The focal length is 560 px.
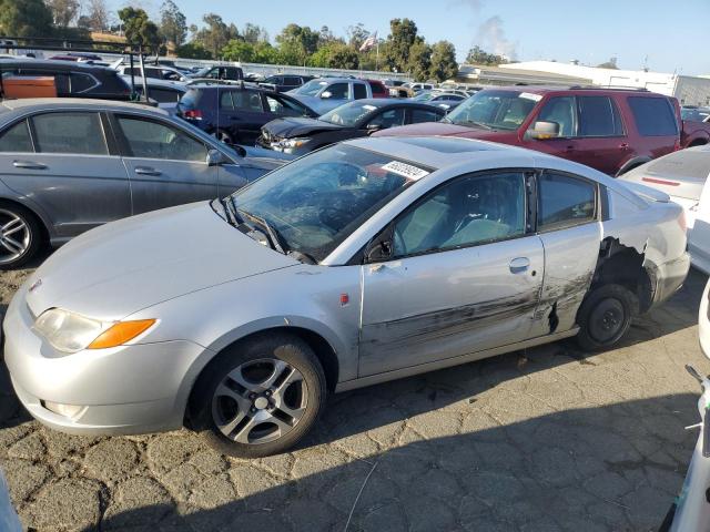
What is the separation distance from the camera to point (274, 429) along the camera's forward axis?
9.44 ft

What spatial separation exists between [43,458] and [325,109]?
1333 cm

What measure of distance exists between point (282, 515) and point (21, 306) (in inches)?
68.1

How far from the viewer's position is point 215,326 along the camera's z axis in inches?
101

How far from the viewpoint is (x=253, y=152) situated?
21.7 ft

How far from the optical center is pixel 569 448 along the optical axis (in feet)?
10.1

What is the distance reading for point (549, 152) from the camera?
7289 mm

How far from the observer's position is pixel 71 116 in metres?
5.09

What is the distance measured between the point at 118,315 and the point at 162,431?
1.95 ft

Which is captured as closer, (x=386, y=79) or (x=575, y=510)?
(x=575, y=510)

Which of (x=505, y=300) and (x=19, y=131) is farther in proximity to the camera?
(x=19, y=131)

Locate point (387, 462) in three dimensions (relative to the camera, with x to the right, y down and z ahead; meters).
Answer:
(0.17, 1.01, 2.88)

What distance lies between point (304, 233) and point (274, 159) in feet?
11.5

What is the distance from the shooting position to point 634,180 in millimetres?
6066

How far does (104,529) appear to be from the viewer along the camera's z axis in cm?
238

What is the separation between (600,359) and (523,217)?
136 cm

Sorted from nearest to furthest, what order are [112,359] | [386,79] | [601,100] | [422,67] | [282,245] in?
[112,359] < [282,245] < [601,100] < [386,79] < [422,67]

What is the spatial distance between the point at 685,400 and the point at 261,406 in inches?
108

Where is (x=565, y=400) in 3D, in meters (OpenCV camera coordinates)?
(1.33, 0.85, 3.53)

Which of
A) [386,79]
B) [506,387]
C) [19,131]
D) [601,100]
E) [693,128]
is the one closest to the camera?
[506,387]

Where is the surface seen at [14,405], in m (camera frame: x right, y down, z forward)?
(-1.92, 0.79, 3.16)

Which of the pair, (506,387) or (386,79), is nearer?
(506,387)

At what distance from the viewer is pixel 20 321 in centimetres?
278
